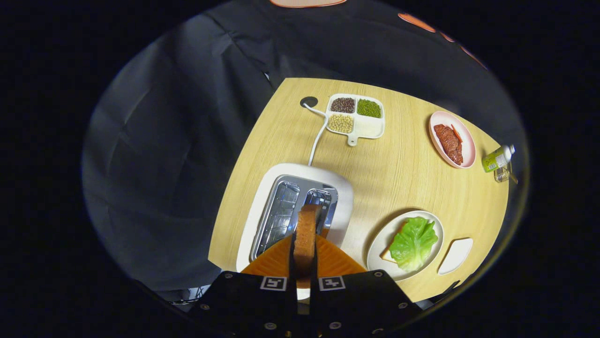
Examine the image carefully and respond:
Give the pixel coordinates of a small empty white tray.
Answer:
(455, 256)

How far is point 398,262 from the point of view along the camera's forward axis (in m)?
0.238

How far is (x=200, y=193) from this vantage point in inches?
26.59

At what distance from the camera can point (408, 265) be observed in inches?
8.96

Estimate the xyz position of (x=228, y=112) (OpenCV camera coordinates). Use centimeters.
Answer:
(-38.2, -36.0, 64.4)

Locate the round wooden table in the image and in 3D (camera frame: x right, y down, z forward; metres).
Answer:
(398, 173), at (0.222, -0.003, 0.314)

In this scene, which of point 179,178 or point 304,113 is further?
point 179,178

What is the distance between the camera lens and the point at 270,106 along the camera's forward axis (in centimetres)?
45.8

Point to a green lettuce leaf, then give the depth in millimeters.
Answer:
[413,241], 238 millimeters

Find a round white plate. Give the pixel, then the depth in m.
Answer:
[377,244], 0.274 m

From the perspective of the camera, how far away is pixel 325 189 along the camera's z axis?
17.5 cm

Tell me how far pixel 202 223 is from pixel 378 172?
0.909 m

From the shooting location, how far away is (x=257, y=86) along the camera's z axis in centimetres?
64.7

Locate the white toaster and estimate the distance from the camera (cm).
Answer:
[269, 187], 19.3 cm

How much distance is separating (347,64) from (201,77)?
0.620 metres

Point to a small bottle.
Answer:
(497,158)

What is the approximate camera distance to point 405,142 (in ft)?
1.075

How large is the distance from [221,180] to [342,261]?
2.807ft

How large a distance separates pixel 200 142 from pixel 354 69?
0.781 meters

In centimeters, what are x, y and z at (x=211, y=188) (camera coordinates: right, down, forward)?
(-51.1, 8.7, 73.8)

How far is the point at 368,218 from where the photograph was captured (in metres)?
0.305

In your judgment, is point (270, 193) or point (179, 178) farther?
point (179, 178)

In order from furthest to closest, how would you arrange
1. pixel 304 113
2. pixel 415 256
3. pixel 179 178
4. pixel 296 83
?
1. pixel 179 178
2. pixel 296 83
3. pixel 304 113
4. pixel 415 256
